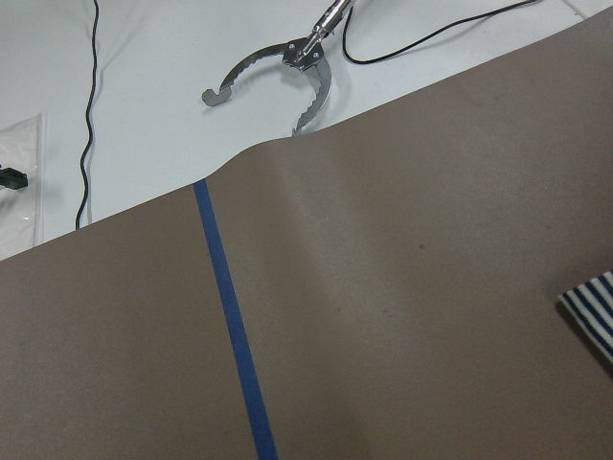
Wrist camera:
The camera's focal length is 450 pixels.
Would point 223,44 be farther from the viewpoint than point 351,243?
Yes

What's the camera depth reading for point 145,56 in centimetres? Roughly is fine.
I'd estimate 59 cm.

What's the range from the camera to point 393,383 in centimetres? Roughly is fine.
The depth is 23 cm.

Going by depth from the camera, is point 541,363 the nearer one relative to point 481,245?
Yes

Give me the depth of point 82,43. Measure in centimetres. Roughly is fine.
That's 64 cm.

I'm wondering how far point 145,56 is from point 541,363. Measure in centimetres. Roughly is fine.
approx 58 cm

